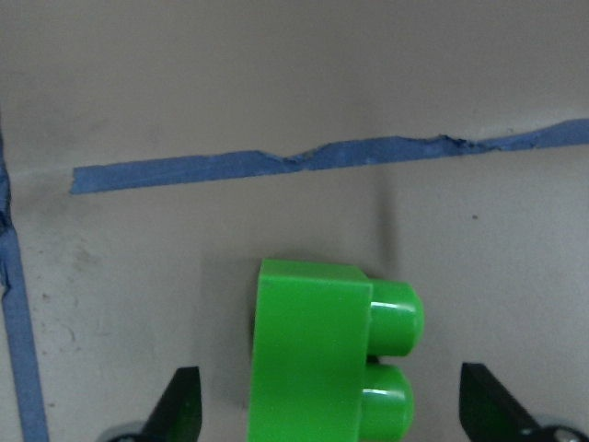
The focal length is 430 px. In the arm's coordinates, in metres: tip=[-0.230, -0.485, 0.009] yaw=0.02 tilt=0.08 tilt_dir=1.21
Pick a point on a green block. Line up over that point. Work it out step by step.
Green block: at (326, 317)
Going straight down, the gripper lands at: (328, 378)
Offset right in the image: about -0.002 m
Offset up in the image: about 0.028 m
Image right, in the arm's axes = (cos(yaw), sin(yaw)) = (cos(0.02), sin(0.02)) = (1.000, 0.020)
Image up, in the arm's axes = (-sin(yaw), cos(yaw)) = (-0.020, 1.000)
Move = offset right * image right + offset up * image up = -0.002 * (1.000, 0.020) + 0.028 * (-0.020, 1.000) = (-0.003, 0.028) m
New position = tip + move = (-0.230, -0.485) + (-0.003, 0.028) = (-0.233, -0.457) m
Distance to move = sqrt((-0.003)^2 + 0.028^2) = 0.028 m
Lined up before the move (within 0.02 m)? 0.028 >= 0.02, so no
